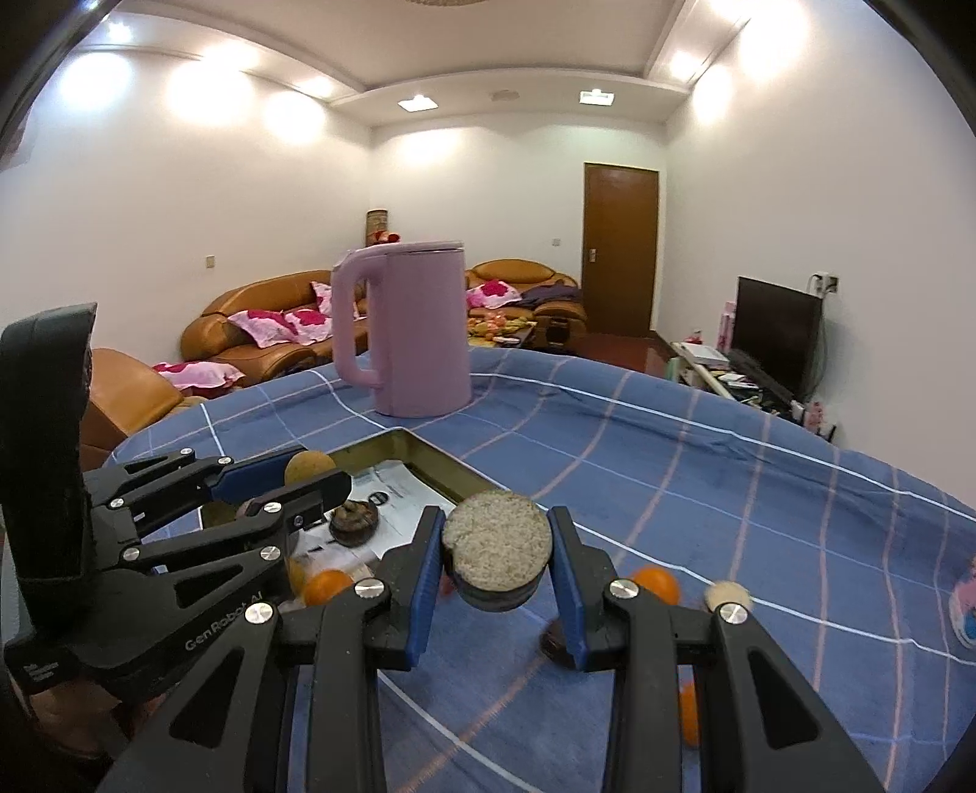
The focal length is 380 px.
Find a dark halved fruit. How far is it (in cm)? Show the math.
Position in the image: (496, 552)
Edge pixels: (444, 527), (543, 570)
Size in the image = √((543 − 444)² + (570 − 527)²) = 108 px
Real size ≈ 3.2 cm
Distance = focal length × real size ÷ size in the image = 380 × 3.2 ÷ 108 = 11.3 cm
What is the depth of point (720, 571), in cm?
22.8
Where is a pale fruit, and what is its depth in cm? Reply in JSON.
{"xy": [725, 595], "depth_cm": 17.8}
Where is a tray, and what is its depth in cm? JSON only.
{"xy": [440, 467], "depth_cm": 31.4}
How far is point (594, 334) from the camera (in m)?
4.212
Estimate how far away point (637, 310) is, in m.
4.079
